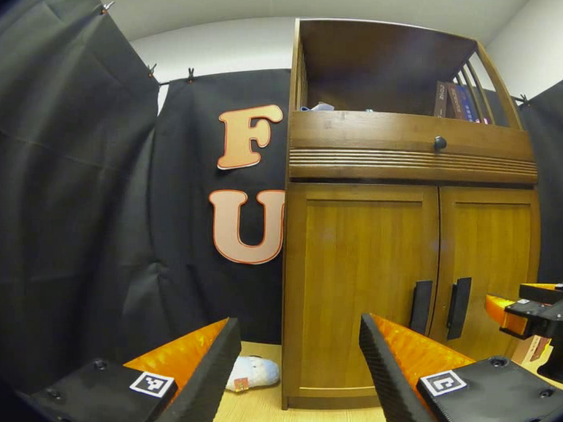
**Question:** Where along the depth axis is the wooden shoe cabinet seen at x=407, y=233, counting from the camera? (in inches) Format: JSON
**Answer:** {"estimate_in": 16.1}

**Question:** how far the surface at x=224, y=72 from the wooden shoe cabinet seen at x=407, y=233
(in inches) Format: JSON
**Answer:** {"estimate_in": 47.2}

**Question:** Give me the depth of the surface at x=453, y=122. (in inches) Format: JSON
**Answer:** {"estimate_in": 15.9}

**Question:** For this image, determine the depth of the surface at x=192, y=54. (in inches) Format: JSON
**Answer:** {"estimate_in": 48.4}

**Question:** What distance separates the surface at x=316, y=318 from the camera? (in inches) Format: JSON
**Answer:** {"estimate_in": 16.5}

